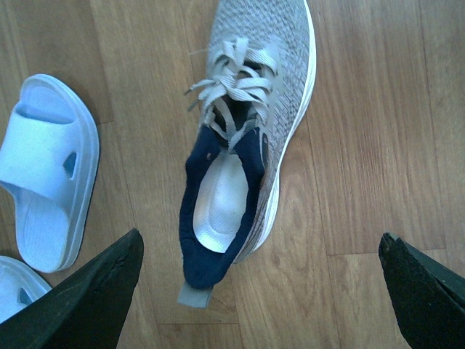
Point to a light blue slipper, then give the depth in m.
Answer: x=46, y=175, 0.304 m
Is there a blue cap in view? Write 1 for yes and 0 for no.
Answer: 0
